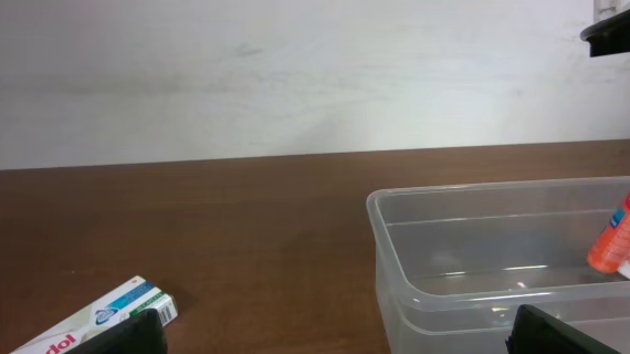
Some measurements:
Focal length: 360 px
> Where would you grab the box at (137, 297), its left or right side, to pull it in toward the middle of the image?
right
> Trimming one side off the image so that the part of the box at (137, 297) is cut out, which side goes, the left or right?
left
